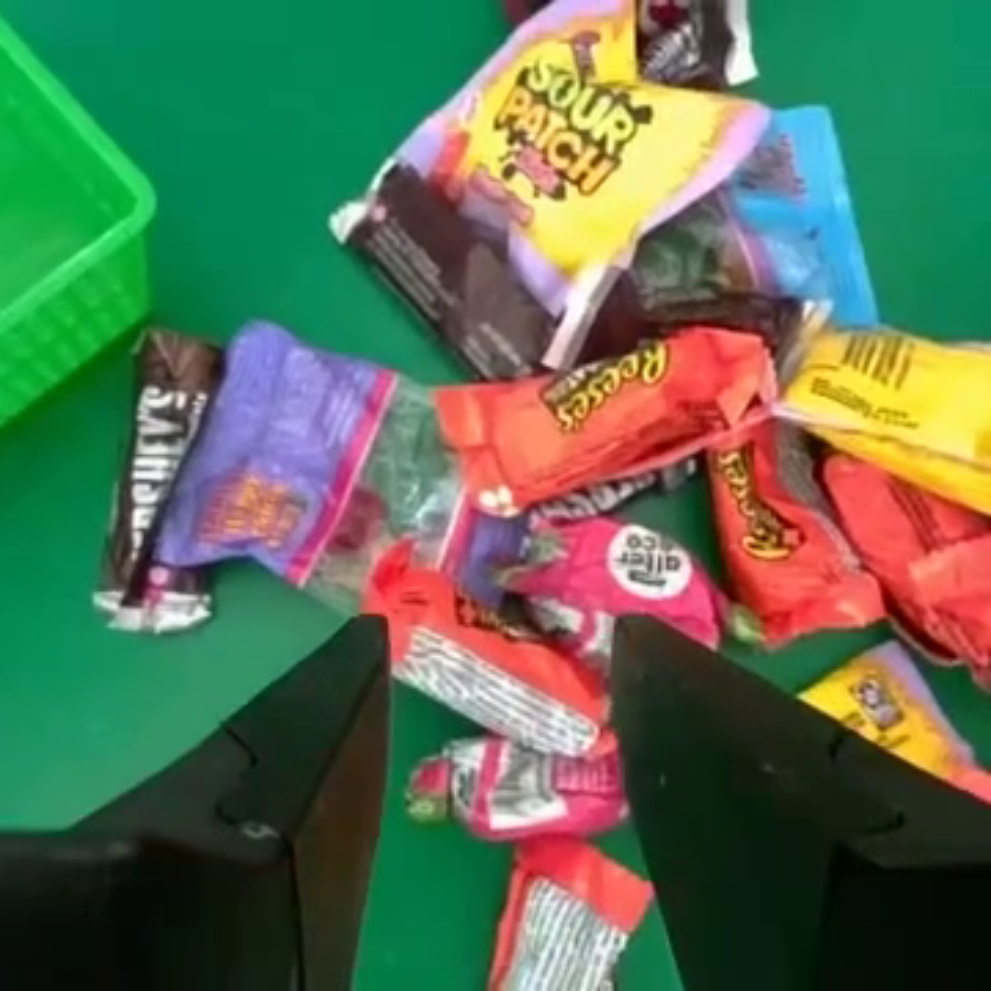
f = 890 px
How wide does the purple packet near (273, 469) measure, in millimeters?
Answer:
I'd estimate 42 mm.
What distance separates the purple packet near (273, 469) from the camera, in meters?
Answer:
About 0.232 m.
